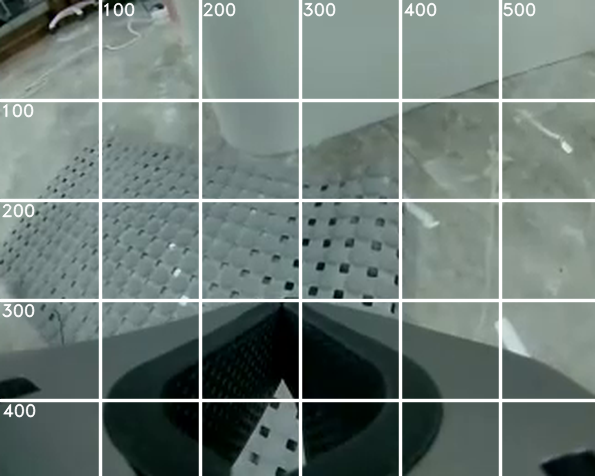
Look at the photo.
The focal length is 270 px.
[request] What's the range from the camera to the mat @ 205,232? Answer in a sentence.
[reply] It's 14.1 inches away.
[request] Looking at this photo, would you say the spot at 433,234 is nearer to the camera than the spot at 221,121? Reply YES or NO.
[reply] YES
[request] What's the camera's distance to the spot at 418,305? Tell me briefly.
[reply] Close to 11.4 inches.
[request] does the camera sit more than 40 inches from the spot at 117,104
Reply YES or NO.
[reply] NO
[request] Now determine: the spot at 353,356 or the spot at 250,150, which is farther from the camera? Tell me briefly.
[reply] Looks like the spot at 250,150.
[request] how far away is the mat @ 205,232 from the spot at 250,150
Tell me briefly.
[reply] Looks like 5.9 inches.
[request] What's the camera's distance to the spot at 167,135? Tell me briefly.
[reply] Maybe 18.6 inches.
